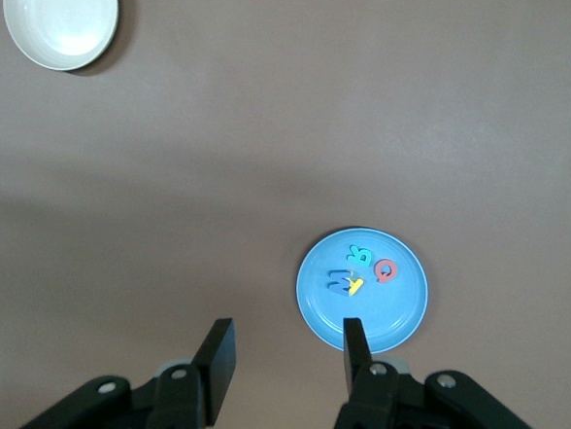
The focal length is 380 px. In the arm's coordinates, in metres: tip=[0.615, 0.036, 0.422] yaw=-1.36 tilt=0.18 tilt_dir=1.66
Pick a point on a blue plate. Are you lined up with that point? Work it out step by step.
Blue plate: at (362, 290)
Going straight down, the gripper lands at: (351, 209)
Error right in the picture ≈ 0.018 m
Error up in the picture ≈ -0.127 m
Picture right, in the arm's axes = (cos(yaw), sin(yaw)) = (cos(-1.36), sin(-1.36)) = (0.209, -0.978)
Picture up, in the arm's axes = (-sin(yaw), cos(yaw)) = (0.978, 0.209)
Move = error right * picture right + error up * picture up = 0.018 * (0.209, -0.978) + (-0.127) * (0.978, 0.209) = (-0.120, -0.044) m
New position = tip + move = (0.615, 0.036) + (-0.120, -0.044) = (0.495, -0.008) m
Distance to move = sqrt((-0.120)^2 + (-0.044)^2) = 0.128 m
Lined up (within 0.02 m)? 0.128 >= 0.02, so no
